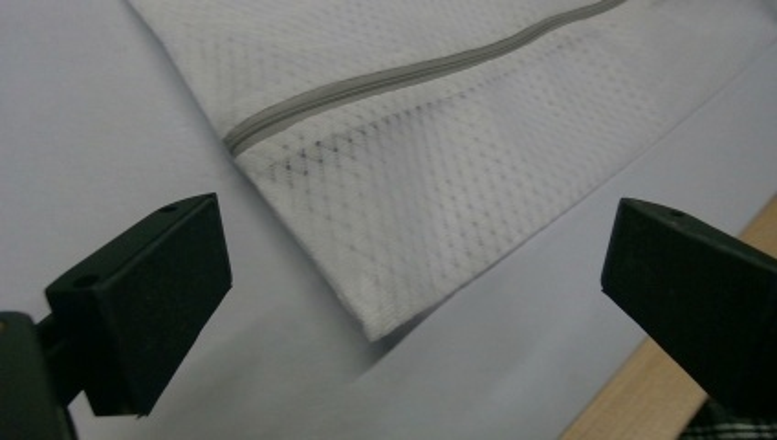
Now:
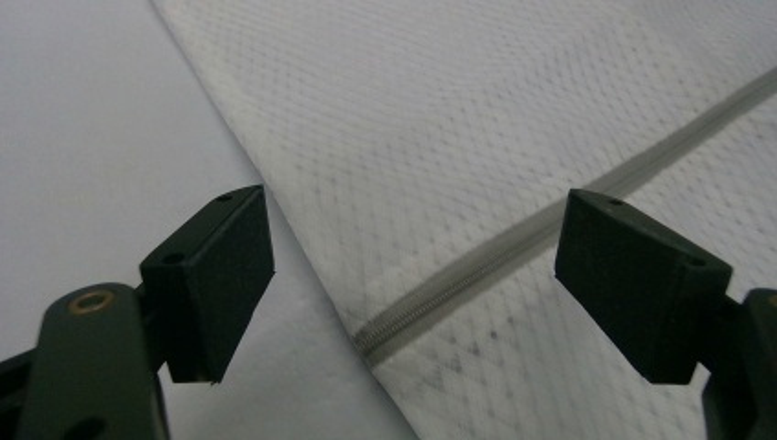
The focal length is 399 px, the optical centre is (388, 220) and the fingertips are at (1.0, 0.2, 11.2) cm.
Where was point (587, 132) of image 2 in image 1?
[433, 29]
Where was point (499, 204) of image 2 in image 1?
[352, 60]
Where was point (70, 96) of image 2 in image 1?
out of view
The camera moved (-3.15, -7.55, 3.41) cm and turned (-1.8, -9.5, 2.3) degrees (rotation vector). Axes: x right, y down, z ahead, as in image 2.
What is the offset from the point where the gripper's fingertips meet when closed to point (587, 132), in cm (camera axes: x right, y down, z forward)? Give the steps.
Same point in image 1: (433, 29)
Lens distortion: small
With the camera's turn undone = (433, 29) rotated by (1.8, 9.5, -2.3) degrees = (495, 4)
Parallax in y = 4 - 132 = -128 px
Pixels from centre = 4 - 220 = -216 px
Depth = (focal length * move down - pixels from centre * move ahead) / parallax = (399 * (-7.55) - (-216) * 3.41) / (-128) = (-3012.45 - (-736.56)) / (-128) = -2275.89 / (-128) = 17.8 cm
Right of the camera = (x - centre x) * depth / focal length = (587 - 388) * 17.8 / 399 = 8.9 cm
Down from the camera = (y - centre y) * depth / focal length = (132 - 220) * 17.8 / 399 = -3.9 cm
Offset = (right, down, depth) - fingertips = (8.9, -3.9, 17.8) - (1.0, 0.2, 11.2) = (7.9, -4.1, 6.6) cm
Between the fingers? no
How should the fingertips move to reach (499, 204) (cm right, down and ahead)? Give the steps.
Same point in image 1: (352, 60)
Lens distortion: small
With the camera's turn undone = (352, 60) rotated by (1.8, 9.5, -2.3) degrees = (412, 46)
Parallax in y = 46 - 204 = -158 px
Pixels from centre = 46 - 220 = -174 px
Depth = (focal length * move down - pixels from centre * move ahead) / parallax = (399 * (-7.55) - (-174) * 3.41) / (-158) = (-3012.45 - (-593.34)) / (-158) = -2419.11 / (-158) = 15.3 cm
Right of the camera = (x - centre x) * depth / focal length = (499 - 388) * 15.3 / 399 = 4.3 cm
Down from the camera = (y - centre y) * depth / focal length = (204 - 220) * 15.3 / 399 = -0.6 cm
Offset = (right, down, depth) - fingertips = (4.3, -0.6, 15.3) - (1.0, 0.2, 11.2) = (3.3, -0.8, 4.1) cm
Between the fingers? no
